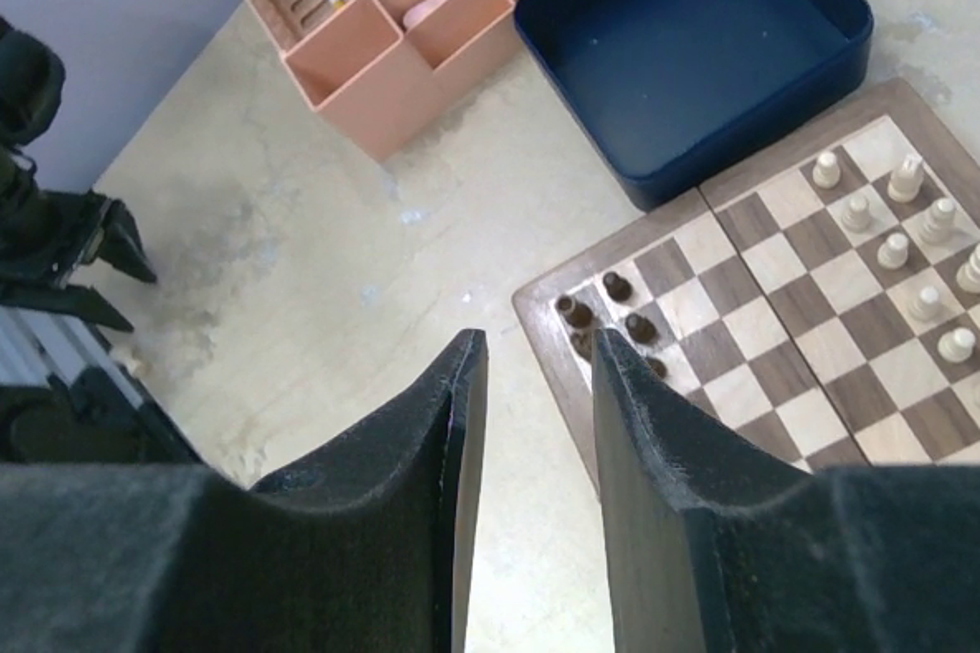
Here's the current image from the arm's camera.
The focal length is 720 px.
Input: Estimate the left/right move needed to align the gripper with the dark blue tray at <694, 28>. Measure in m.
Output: Close to 0.112 m right.
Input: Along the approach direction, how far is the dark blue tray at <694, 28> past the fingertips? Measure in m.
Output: 0.388 m from the fingertips.
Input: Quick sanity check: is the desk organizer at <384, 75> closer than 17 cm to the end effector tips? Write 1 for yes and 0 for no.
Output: 0
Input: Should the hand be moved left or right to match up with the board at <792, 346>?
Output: The answer is right.
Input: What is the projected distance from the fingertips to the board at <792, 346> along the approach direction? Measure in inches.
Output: Looks like 5.7 in.
